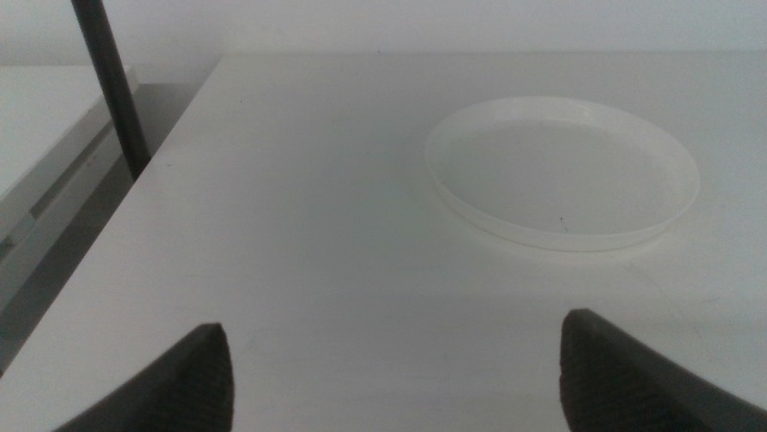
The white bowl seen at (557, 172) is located 31.1 cm from the end effector's fingertips.
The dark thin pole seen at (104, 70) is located 35.7 cm from the end effector's fingertips.
